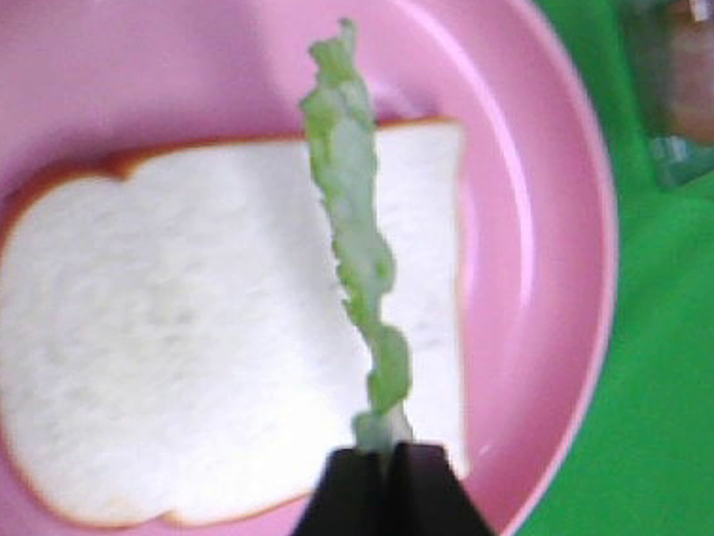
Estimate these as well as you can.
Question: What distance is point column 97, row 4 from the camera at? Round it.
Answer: 0.24 meters.

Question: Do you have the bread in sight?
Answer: Yes.

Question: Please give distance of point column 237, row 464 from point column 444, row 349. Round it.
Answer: 0.07 meters.

